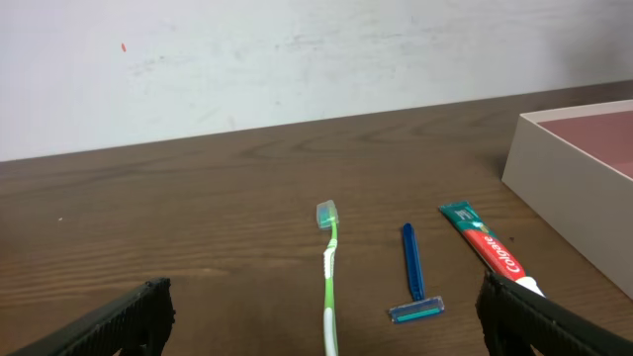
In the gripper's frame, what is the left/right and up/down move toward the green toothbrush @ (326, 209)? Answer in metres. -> Right by 0.009 metres and down by 0.124 metres
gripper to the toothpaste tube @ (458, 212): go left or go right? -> Right
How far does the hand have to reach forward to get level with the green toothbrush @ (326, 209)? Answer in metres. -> Approximately 0.249 metres
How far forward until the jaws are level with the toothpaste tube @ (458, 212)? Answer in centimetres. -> Approximately 22.9 centimetres
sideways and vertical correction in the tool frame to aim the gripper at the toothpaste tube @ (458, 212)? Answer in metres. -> Right by 0.153 metres and down by 0.115 metres
